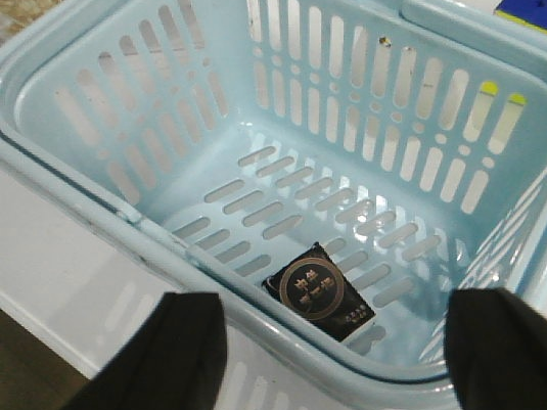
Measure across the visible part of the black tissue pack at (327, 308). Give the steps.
True size ≈ 6.9 cm
Edge pixels: (290, 263), (349, 335)
Apparent size = √((349 − 290)² + (335 − 263)²) = 93 px
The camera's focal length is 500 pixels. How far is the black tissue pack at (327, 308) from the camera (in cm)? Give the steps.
Distance = focal length × true size ÷ apparent size = 500 × 6.9 ÷ 93 = 37.1 cm
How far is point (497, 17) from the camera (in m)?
0.300
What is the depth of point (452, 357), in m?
0.109
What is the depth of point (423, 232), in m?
0.428
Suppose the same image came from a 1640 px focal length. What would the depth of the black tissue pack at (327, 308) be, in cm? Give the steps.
Distance = focal length × true size ÷ apparent size = 1640 × 6.9 ÷ 93 = 121.7 cm
